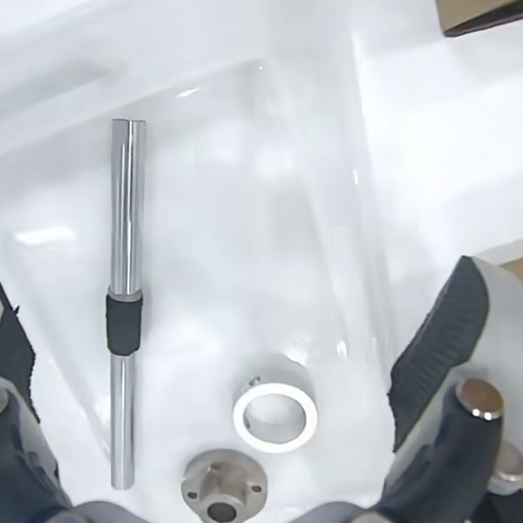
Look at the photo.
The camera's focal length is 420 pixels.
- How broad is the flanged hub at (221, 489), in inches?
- 1.8 inches
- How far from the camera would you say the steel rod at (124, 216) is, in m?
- 0.225 metres
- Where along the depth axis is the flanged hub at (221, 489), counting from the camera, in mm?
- 255 millimetres
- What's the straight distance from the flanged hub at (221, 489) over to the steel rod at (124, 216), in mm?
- 176 millimetres
